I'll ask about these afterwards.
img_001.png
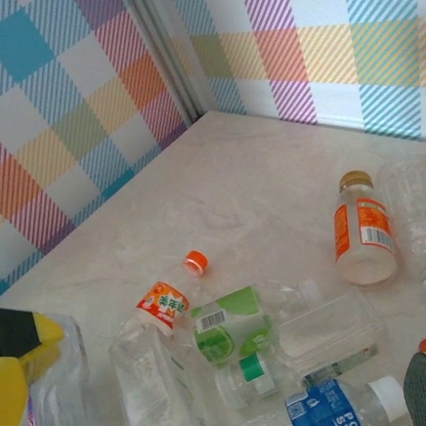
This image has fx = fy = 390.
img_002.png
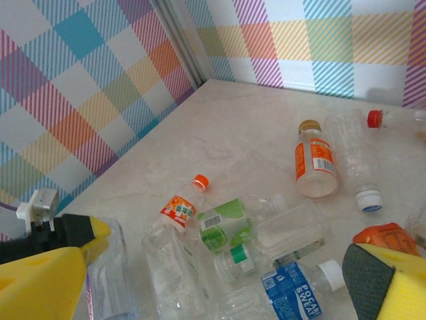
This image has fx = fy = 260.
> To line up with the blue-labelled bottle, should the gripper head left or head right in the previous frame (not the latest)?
right
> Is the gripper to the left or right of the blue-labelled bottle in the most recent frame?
left
